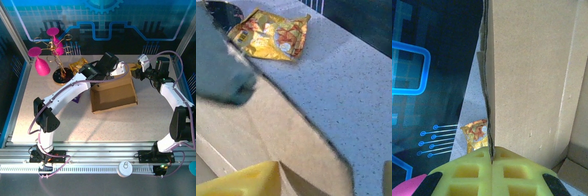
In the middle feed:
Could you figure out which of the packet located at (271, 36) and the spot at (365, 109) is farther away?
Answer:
the packet located at (271, 36)
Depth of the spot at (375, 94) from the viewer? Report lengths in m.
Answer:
0.420 m
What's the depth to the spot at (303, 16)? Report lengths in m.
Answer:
0.576 m
